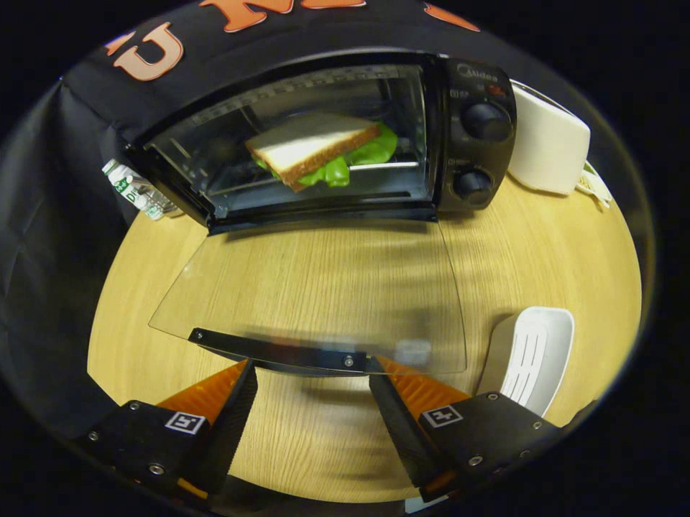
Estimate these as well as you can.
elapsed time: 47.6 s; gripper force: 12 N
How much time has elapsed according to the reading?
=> The elapsed time is 47.6 s.
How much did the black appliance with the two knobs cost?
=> The photo doesn't show its price, so I can't tell.
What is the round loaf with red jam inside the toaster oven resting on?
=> There is no round loaf with red jam; the oven holds a sandwich with green lettuce, resting on a rack.
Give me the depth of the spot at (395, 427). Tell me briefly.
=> 80 millimetres from the camera.
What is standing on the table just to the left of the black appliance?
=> A clear plastic bottle with a green and white label is next to the appliance on its left.
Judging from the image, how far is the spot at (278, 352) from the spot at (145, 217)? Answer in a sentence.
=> The distance is about 538 millimetres.
